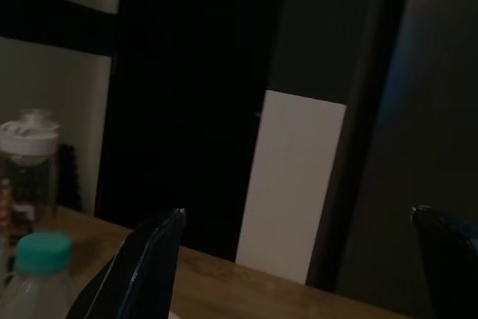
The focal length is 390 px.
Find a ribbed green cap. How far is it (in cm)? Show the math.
Location: (45, 252)
Opposite edges: (43, 233), (43, 274)
Size in the image = 274 - 233 = 41 px
Physical size ≈ 2.6 cm
Distance from the camera = focal length · physical size / size in the image = 390 · 2.6 / 41 = 24.7 cm
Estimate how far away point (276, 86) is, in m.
0.723
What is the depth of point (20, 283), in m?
0.233
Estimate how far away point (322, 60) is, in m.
0.695
